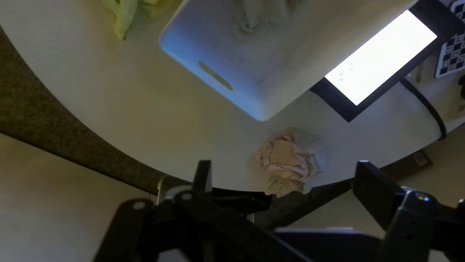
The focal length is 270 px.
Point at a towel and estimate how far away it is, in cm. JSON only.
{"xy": [291, 154], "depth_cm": 85.5}
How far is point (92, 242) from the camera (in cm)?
148.0
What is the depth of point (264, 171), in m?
0.981
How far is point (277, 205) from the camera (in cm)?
217.6
